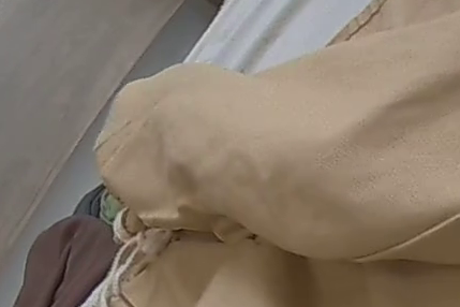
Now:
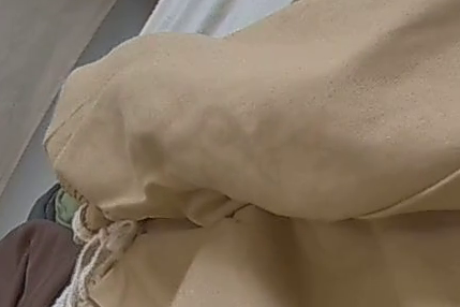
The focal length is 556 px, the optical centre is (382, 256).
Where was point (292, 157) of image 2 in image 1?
[292, 202]
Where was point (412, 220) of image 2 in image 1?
[392, 263]
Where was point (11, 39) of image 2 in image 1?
[74, 36]
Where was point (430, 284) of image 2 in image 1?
out of view
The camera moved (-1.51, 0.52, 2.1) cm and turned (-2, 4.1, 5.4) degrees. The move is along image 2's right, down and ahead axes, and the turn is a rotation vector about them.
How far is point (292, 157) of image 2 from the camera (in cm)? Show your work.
Same point in image 1: (292, 202)
Lens distortion: small
Corrected for the turn = (292, 202) rotated by (2, -4.1, -5.4) degrees = (245, 192)
Parallax in x = 245 - 292 = -47 px
Pixels from centre = 245 - 382 = -137 px
Depth = (focal length * move right - pixels from centre * move ahead) / parallax = (556 * (-1.51) - (-137) * 2.1) / (-47) = (-839.56 - (-287.7)) / (-47) = -551.86 / (-47) = 11.7 cm
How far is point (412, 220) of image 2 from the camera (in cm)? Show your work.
Same point in image 1: (392, 263)
Lens distortion: small
Corrected for the turn = (392, 263) rotated by (2, -4.1, -5.4) degrees = (352, 245)
Parallax in x = 352 - 412 = -60 px
Pixels from centre = 352 - 382 = -30 px
Depth = (focal length * move right - pixels from centre * move ahead) / parallax = (556 * (-1.51) - (-30) * 2.1) / (-60) = (-839.56 - (-63)) / (-60) = -776.56 / (-60) = 12.9 cm
